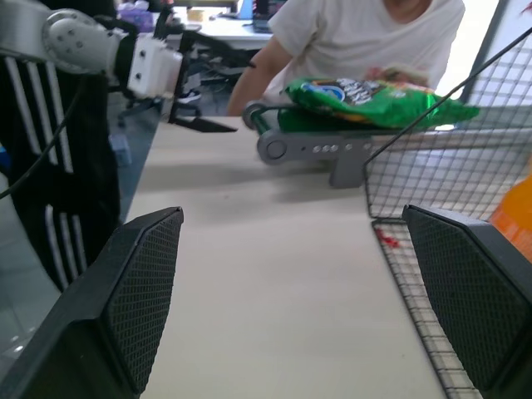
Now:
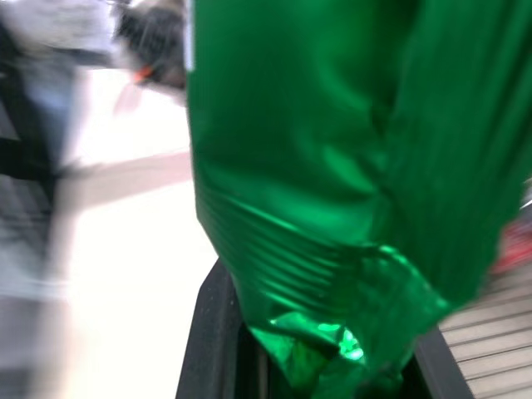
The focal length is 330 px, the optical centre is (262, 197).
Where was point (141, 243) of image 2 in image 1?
[185, 330]
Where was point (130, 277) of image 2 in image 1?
[162, 381]
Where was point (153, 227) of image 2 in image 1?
[203, 308]
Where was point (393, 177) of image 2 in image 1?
moved
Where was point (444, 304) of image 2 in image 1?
moved
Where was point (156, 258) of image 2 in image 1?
[202, 356]
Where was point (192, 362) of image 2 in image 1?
on the gripper
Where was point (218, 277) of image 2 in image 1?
on the gripper
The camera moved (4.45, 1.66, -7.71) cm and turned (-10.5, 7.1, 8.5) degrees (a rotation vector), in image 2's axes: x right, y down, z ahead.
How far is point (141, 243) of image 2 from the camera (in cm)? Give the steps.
Match in image 1: (185, 330)
Lens distortion: small
With the camera's turn undone = (185, 330) rotated by (10.5, -7.1, -8.5) degrees = (162, 280)
Shift in y = 280 - 243 = 37 px
Pixels from centre = 280 - 197 = 83 px
Depth = (focal length * move down - pixels from centre * move ahead) / shift = (330 * 1.66 - 83 * (-7.71)) / 37 = (547.8 - (-639.93)) / 37 = 1187.73 / 37 = 32.1 cm
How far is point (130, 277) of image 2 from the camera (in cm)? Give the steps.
Match in image 1: (162, 381)
Lens distortion: small
With the camera's turn undone = (162, 381) rotated by (10.5, -7.1, -8.5) degrees = (149, 329)
Shift in y = 329 - 277 = 52 px
Pixels from centre = 329 - 197 = 132 px
Depth = (focal length * move down - pixels from centre * move ahead) / shift = (330 * 1.66 - 132 * (-7.71)) / 52 = (547.8 - (-1017.72)) / 52 = 1565.52 / 52 = 30.1 cm
